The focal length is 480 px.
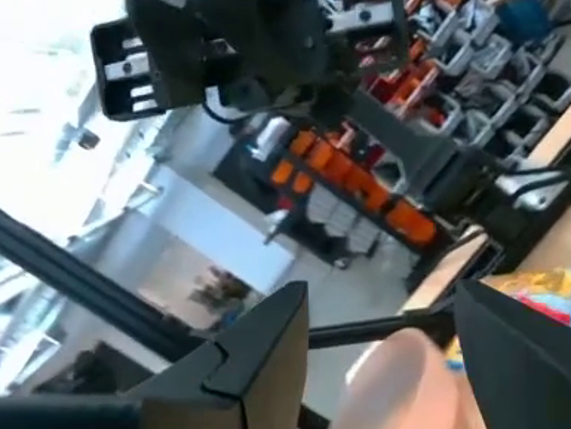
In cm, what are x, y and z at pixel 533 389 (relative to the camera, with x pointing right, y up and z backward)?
(3.7, -2.6, -6.8)

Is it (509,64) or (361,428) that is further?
(509,64)

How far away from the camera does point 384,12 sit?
251 millimetres

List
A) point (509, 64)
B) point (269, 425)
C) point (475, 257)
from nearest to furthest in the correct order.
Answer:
point (269, 425)
point (475, 257)
point (509, 64)

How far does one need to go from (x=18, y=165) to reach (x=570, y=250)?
4396 mm

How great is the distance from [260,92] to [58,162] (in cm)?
463.8

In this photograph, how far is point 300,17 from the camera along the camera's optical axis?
24.9 centimetres

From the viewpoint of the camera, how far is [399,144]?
0.547 metres

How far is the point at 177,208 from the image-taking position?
4945 millimetres

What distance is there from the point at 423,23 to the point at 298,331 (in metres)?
2.126

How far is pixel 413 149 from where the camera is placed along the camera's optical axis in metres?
0.542

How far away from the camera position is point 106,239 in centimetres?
505.7

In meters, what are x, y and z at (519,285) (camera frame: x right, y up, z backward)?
(0.222, -0.068, -0.433)

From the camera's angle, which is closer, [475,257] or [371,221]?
[475,257]

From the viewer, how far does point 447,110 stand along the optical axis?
2057 millimetres

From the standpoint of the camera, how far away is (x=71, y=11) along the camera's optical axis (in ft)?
12.090

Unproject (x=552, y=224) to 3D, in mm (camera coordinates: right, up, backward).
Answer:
(304, -12, -515)

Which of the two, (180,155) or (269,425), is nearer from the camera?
(269,425)

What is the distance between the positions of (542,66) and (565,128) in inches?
61.98

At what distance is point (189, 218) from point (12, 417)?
498.3 centimetres

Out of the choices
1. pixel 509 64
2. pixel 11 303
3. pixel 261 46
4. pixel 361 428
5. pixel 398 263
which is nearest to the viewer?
pixel 261 46

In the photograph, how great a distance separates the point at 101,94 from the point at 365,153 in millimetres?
2103

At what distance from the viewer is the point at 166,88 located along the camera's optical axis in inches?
9.82
